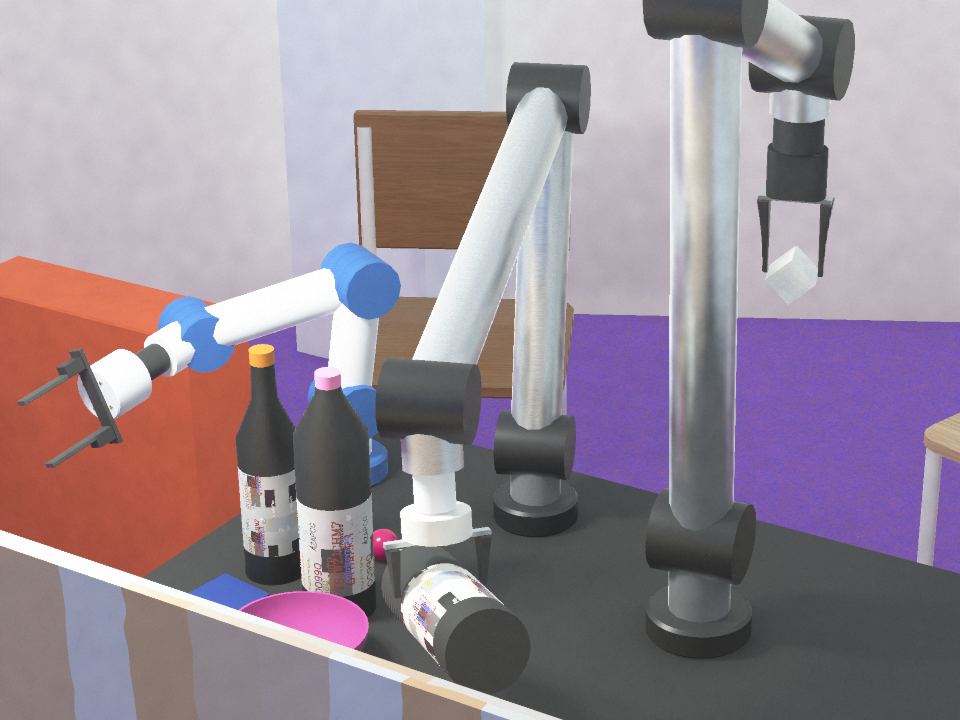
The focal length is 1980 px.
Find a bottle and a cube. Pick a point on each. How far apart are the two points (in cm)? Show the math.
Bottle: pixel (334, 496), depth ≈ 228.4 cm
Cube: pixel (792, 275), depth ≈ 245.2 cm
Offset in the image plane ≈ 61.2 cm
Depth offset = 245.2 − 228.4 = 16.8 cm
Total distance = √(offset in the image plane² + depth offset²) = √(61.2² + 16.8²) = 63.5 cm
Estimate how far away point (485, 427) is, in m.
4.503
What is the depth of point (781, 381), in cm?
470.4
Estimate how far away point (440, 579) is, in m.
2.025
